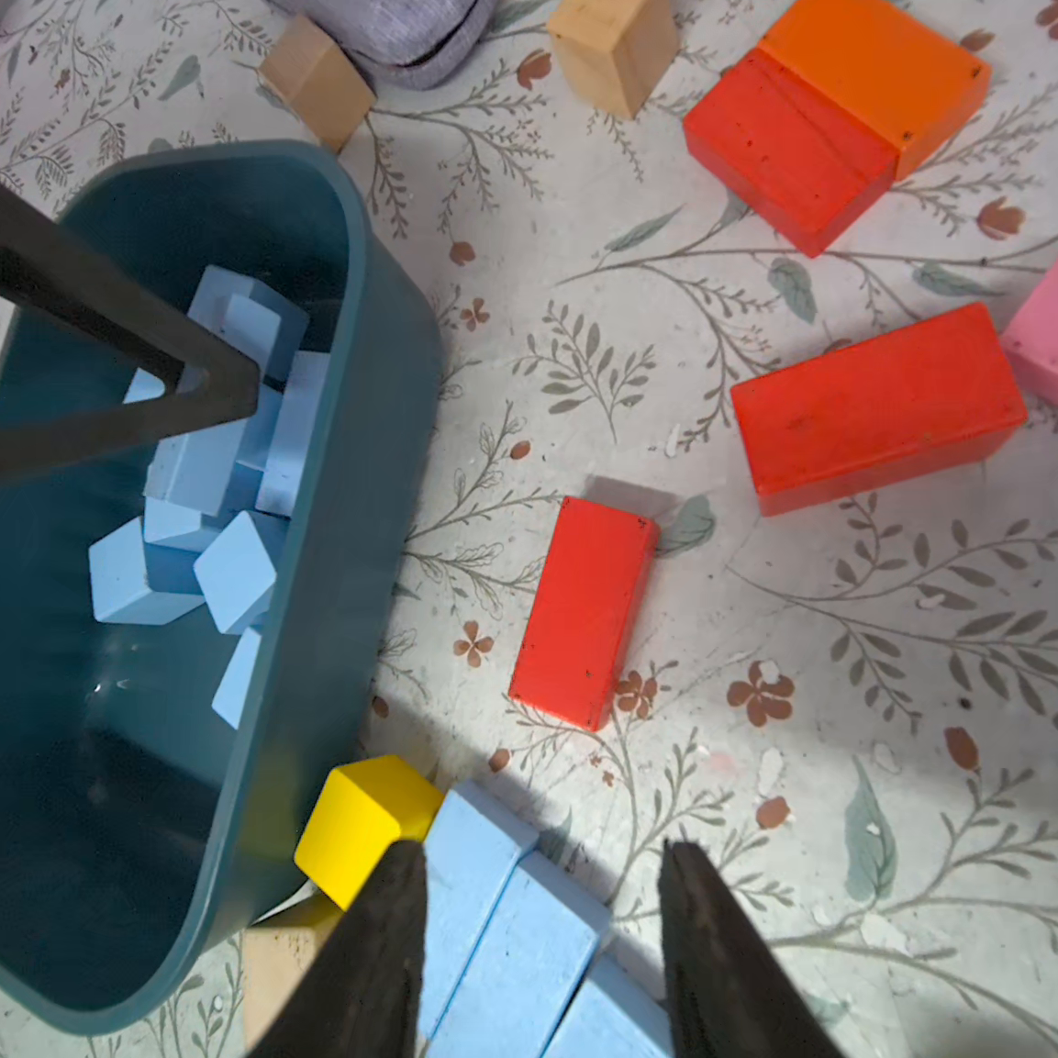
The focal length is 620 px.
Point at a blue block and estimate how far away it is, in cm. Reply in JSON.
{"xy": [546, 924], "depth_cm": 17.2}
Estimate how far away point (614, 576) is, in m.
0.181
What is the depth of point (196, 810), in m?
0.235
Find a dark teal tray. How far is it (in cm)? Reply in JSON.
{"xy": [94, 825], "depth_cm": 23.7}
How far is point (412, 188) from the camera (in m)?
0.258
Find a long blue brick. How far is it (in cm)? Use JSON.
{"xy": [607, 1051], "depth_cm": 16.1}
